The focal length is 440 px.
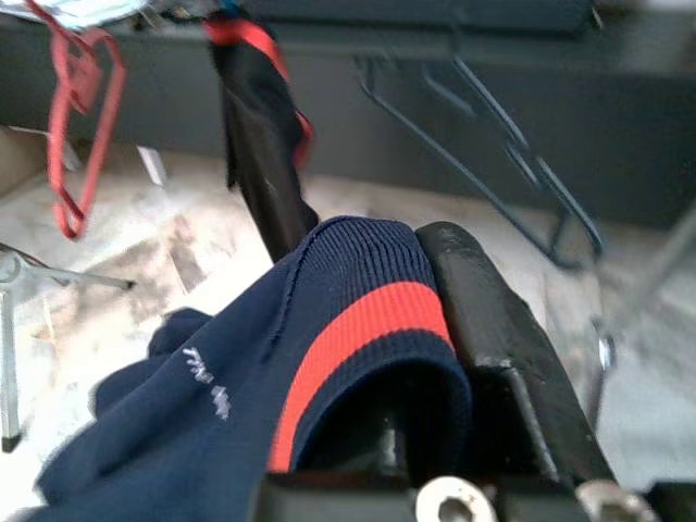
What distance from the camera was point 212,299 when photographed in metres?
1.134

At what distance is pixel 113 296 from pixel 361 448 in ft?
4.119

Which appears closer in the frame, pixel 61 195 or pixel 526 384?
pixel 526 384

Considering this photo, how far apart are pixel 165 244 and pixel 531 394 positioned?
1.347 meters

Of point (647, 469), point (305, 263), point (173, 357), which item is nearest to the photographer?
point (305, 263)

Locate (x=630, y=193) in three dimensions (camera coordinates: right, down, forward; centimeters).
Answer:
(58.8, -13.2, 90.4)

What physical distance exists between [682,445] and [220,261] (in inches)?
44.55

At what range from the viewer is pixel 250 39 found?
327 millimetres

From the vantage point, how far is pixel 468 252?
0.075 meters

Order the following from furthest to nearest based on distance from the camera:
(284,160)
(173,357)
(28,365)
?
(28,365)
(284,160)
(173,357)

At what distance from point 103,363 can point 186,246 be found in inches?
15.80

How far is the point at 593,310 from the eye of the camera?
105.9cm

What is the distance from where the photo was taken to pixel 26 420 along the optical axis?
0.925m

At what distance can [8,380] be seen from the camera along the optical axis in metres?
0.872

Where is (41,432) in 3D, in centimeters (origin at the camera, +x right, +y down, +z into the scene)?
(-63.9, 36.7, 90.5)

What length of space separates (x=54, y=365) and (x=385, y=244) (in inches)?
47.07

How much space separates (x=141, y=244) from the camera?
51.00 inches

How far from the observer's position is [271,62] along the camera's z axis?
336 mm

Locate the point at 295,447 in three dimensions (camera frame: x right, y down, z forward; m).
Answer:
(-0.009, 0.034, 0.076)

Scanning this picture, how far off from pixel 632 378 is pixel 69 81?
110.5 centimetres

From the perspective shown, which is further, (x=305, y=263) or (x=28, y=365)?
(x=28, y=365)

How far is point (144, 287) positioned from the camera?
1173mm

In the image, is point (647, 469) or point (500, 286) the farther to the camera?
point (647, 469)
